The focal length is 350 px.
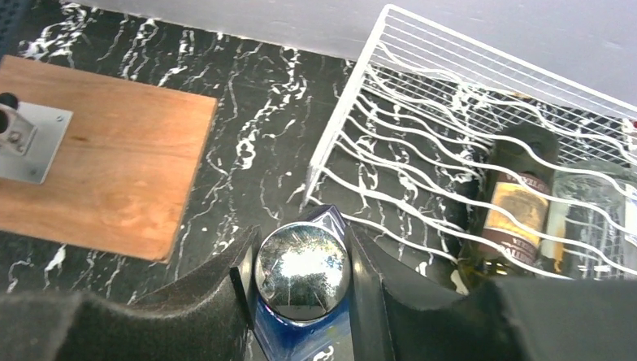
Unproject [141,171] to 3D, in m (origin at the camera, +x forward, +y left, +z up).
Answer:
(0.425, 0.217, 0.010)

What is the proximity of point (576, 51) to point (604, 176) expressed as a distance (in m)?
0.18

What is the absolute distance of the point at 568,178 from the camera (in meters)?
0.43

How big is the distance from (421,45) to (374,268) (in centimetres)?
44.3

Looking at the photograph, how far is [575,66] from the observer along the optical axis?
481 millimetres

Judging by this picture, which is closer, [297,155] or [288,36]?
[297,155]

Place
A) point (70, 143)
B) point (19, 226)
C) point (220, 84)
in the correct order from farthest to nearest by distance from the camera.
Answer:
1. point (220, 84)
2. point (70, 143)
3. point (19, 226)

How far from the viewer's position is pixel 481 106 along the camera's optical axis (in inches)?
20.62

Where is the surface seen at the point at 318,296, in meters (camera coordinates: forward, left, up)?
(0.111, 0.000, -0.037)

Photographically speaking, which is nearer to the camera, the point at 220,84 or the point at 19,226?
the point at 19,226

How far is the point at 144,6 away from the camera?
49.8cm

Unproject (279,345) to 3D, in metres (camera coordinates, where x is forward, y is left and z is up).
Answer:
(0.135, 0.015, -0.065)

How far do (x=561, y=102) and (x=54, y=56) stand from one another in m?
0.74

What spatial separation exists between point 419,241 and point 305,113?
0.23m

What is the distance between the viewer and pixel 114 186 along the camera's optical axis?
41.5 centimetres

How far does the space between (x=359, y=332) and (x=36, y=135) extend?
492 millimetres

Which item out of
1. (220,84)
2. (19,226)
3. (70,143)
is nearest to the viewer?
(19,226)

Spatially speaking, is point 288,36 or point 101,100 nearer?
point 101,100

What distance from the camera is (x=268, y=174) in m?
0.46

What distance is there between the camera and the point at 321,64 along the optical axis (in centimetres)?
52.0

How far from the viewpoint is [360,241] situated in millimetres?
119

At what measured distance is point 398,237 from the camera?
0.45m

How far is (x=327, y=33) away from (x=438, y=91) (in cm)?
18.2
